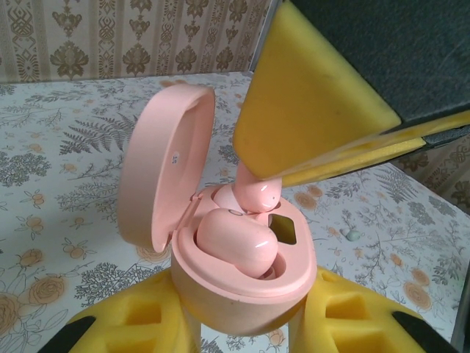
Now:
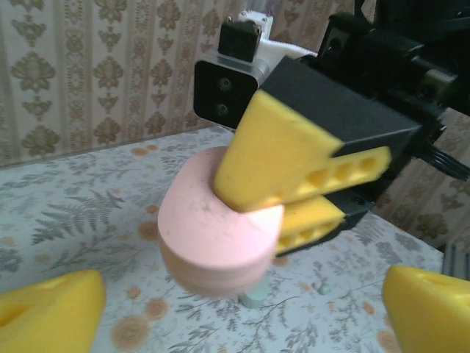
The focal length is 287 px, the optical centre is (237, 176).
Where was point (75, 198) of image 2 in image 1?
[102, 118]
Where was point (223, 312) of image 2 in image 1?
hidden
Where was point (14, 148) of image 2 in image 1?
[42, 64]
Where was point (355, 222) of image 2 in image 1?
moved
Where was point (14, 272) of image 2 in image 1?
[41, 176]
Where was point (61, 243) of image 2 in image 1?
[88, 156]
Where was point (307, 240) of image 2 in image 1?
moved
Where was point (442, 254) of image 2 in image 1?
out of view
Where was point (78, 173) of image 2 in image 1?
[106, 96]
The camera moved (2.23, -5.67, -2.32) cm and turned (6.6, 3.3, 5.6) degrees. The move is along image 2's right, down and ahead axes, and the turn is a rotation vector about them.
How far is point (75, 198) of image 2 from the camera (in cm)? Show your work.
Same point in image 1: (102, 118)
Lens distortion: small
Corrected for the turn = (102, 118) rotated by (-6.6, -3.3, -5.6) degrees = (80, 165)
Disparity in y = 165 − 198 = -33 px
Pixels from centre = 165 − 176 = -11 px
Depth = (focal length × move down − pixels from centre × move ahead) / disparity = (287 × (-5.67) − (-11) × (-2.32)) / (-33) = (-1627.29 − 25.52) / (-33) = -1652.81 / (-33) = 50.1 cm
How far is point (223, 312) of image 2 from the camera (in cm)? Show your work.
Same point in image 1: hidden, so can't triangulate
Estimated depth ≈ 38.5 cm
